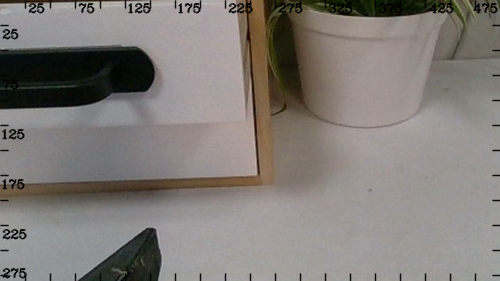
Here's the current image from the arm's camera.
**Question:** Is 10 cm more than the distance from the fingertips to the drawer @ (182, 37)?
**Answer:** no

